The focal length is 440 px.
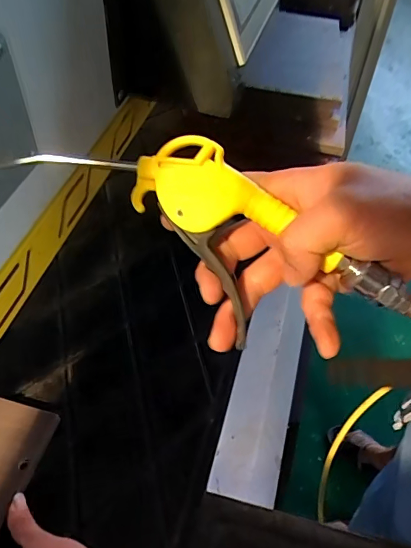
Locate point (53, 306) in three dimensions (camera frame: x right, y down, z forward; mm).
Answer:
(-219, 47, 644)

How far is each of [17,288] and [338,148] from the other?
2.053 ft

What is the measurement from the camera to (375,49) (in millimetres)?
1804

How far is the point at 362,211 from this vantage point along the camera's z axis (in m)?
0.222

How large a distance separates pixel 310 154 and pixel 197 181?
2.313ft

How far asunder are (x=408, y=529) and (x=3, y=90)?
2.149 ft

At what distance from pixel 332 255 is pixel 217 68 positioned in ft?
0.879

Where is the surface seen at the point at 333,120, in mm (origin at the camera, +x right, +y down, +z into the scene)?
(239, -288, 819)

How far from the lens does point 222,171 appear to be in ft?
0.854

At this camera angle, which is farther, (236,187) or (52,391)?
(52,391)

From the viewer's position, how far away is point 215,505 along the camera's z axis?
0.500m

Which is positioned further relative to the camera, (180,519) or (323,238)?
(180,519)

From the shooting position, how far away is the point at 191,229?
0.846 ft

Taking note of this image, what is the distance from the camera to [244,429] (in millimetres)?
589

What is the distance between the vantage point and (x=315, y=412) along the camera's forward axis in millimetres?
1434

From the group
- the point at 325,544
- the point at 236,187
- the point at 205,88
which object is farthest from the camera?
the point at 325,544

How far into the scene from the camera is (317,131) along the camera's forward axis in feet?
2.832

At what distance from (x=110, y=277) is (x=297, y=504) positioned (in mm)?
984

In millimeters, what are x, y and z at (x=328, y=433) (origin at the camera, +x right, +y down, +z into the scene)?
(400, 517, 1407)

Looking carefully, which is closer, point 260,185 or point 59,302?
point 260,185

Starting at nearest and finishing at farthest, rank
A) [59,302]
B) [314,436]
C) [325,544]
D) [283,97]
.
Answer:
[325,544]
[59,302]
[283,97]
[314,436]

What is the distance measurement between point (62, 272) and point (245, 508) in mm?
413

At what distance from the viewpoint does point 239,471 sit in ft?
1.841
